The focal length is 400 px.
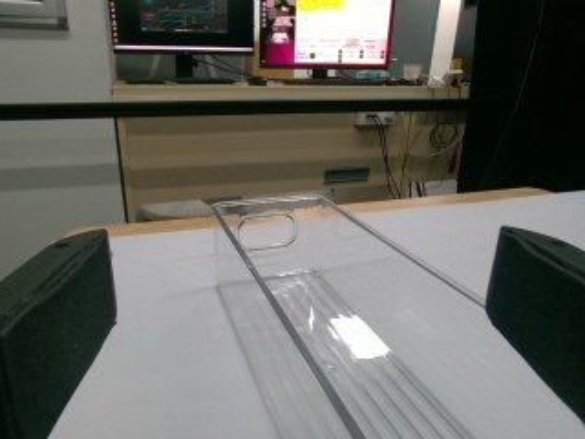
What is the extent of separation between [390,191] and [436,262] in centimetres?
143.2

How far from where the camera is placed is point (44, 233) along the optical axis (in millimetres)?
1307

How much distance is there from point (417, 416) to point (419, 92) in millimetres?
1608

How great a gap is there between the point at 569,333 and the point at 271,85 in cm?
155.9

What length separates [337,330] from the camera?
0.951 ft

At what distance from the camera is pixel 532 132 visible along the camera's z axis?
1.452 metres

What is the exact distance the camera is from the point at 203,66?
203.6 centimetres

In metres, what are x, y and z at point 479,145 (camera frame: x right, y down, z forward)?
(0.680, -0.271, 1.505)

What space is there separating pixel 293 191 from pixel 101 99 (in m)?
0.804

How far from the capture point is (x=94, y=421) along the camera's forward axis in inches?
8.07

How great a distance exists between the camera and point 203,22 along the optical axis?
5.371 ft

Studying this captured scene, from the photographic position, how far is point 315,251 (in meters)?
0.362

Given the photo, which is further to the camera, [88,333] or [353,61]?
[353,61]

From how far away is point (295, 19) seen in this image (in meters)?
1.730

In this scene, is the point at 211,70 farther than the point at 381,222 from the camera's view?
Yes

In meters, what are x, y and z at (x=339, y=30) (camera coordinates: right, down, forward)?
(0.204, -0.843, 1.782)

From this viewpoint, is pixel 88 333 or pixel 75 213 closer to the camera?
pixel 88 333
